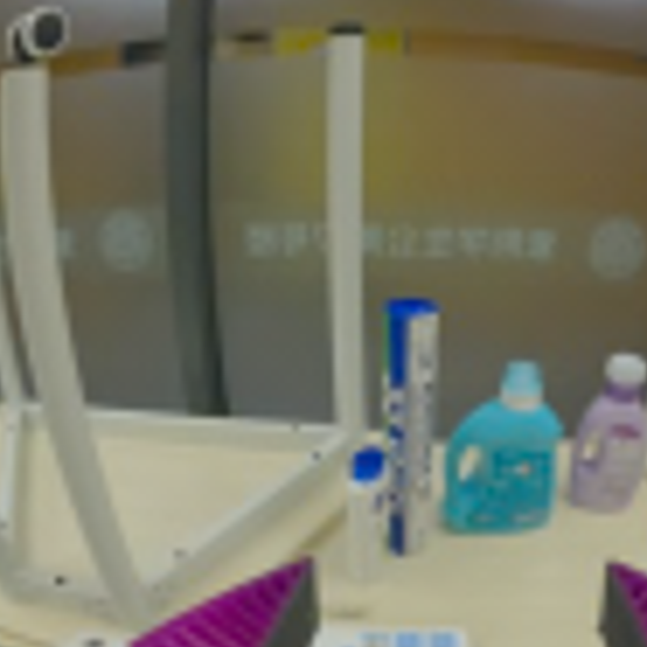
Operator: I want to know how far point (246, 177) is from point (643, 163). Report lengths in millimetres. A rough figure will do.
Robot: About 760 millimetres.
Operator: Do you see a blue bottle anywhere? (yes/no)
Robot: Yes.
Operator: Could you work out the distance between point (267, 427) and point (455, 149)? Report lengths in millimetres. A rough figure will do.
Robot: About 611 millimetres.
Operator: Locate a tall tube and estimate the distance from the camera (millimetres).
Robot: (406, 413), 786 millimetres
